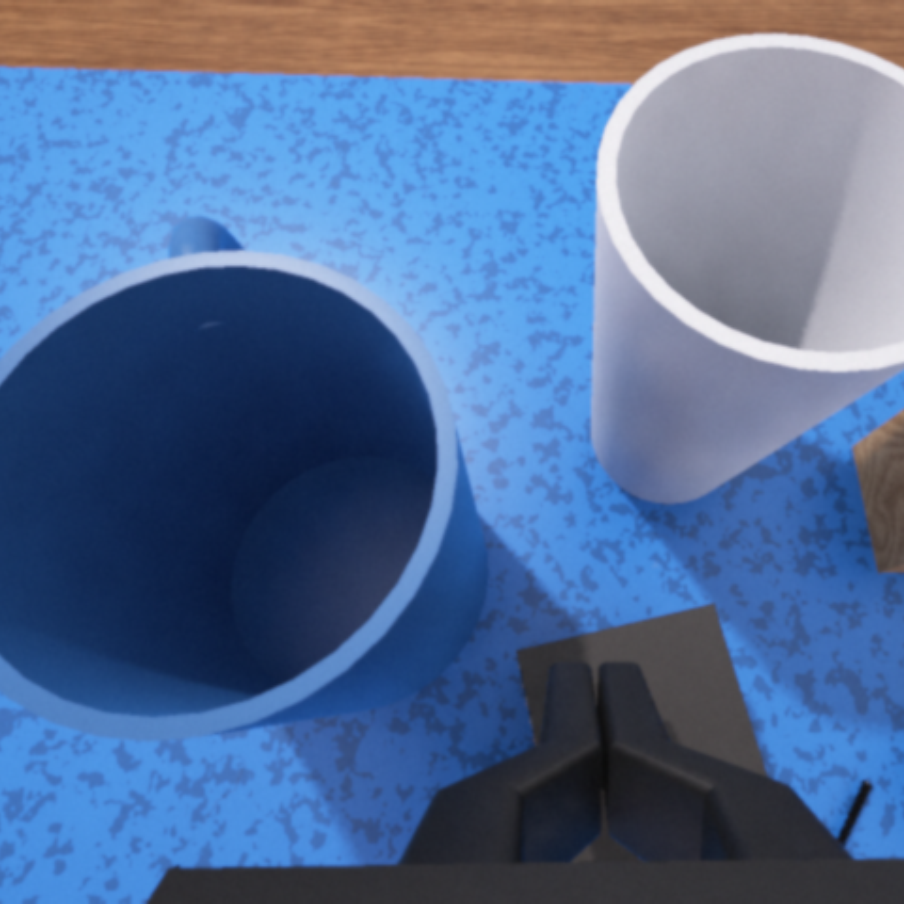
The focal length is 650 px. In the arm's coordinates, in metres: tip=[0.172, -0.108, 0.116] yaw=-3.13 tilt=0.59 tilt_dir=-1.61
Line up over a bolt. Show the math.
Bolt: at (854, 812)
Where the gripper would land: (586, 704)
Offset right in the picture ~ 0.076 m
Offset up in the picture ~ -0.029 m
Picture right, in the arm's axes = (cos(yaw), sin(yaw)) = (cos(-3.13), sin(-3.13)) = (-1.000, -0.012)
Picture up, in the arm's axes = (-sin(yaw), cos(yaw)) = (0.012, -1.000)
Move = offset right * picture right + offset up * picture up = 0.076 * (-1.000, -0.012) + (-0.029) * (0.012, -1.000) = (-0.076, 0.028) m
New position = tip + move = (0.172, -0.108) + (-0.076, 0.028) = (0.096, -0.080) m
Length of the move = sqrt((-0.076)**2 + 0.028**2) = 0.081 m
Lined up before moving (within 0.02 m)? 0.081 >= 0.02, so no
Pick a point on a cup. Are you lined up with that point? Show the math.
Cup: at (774, 249)
Where the gripper would land: (586, 704)
Offset right in the picture ~ 0.048 m
Offset up in the picture ~ 0.105 m
Picture right, in the arm's axes = (cos(yaw), sin(yaw)) = (cos(-3.13), sin(-3.13)) = (-1.000, -0.012)
Picture up, in the arm's axes = (-sin(yaw), cos(yaw)) = (0.012, -1.000)
Move = offset right * picture right + offset up * picture up = 0.048 * (-1.000, -0.012) + 0.105 * (0.012, -1.000) = (-0.047, -0.106) m
New position = tip + move = (0.172, -0.108) + (-0.047, -0.106) = (0.125, -0.214) m
Length of the move = sqrt((-0.047)**2 + (-0.106)**2) = 0.116 m
Lined up (within 0.02 m)? 0.116 >= 0.02, so no
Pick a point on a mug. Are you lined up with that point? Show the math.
Mug: at (211, 503)
Where the gripper would land: (586, 704)
Offset right in the picture ~ -0.097 m
Offset up in the picture ~ 0.051 m
Picture right, in the arm's axes = (cos(yaw), sin(yaw)) = (cos(-3.13), sin(-3.13)) = (-1.000, -0.012)
Picture up, in the arm's axes = (-sin(yaw), cos(yaw)) = (0.012, -1.000)
Move = offset right * picture right + offset up * picture up = -0.097 * (-1.000, -0.012) + 0.051 * (0.012, -1.000) = (0.098, -0.050) m
New position = tip + move = (0.172, -0.108) + (0.098, -0.050) = (0.270, -0.158) m
Length of the move = sqrt(0.098**2 + (-0.050)**2) = 0.110 m
Lined up (within 0.02 m)? 0.110 >= 0.02, so no
